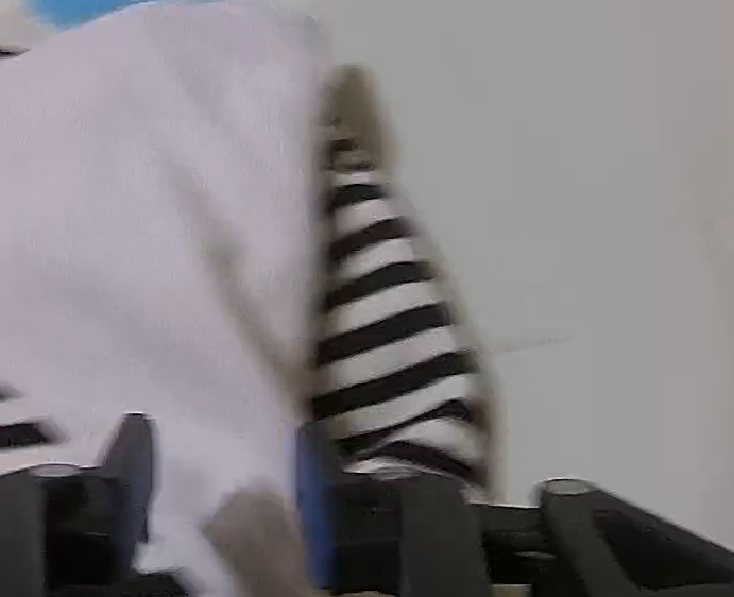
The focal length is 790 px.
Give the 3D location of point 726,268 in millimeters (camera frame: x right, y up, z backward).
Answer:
(111, 8, -227)

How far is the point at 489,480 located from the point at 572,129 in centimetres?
12.3

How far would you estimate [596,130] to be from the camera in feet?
0.863

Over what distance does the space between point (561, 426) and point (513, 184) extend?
8.5 cm

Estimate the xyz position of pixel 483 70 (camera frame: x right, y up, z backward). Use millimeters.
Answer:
(46, 84, -289)

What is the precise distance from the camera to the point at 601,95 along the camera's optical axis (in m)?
0.268

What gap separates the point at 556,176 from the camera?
0.261 m

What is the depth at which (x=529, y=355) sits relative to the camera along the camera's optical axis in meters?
0.238

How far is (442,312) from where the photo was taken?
0.239m

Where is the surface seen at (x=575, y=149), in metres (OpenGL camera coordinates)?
(0.072, 0.050, -0.263)

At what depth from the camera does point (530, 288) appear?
247 millimetres

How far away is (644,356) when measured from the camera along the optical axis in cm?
22.6

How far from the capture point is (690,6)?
0.888 feet

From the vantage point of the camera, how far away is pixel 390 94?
0.300m
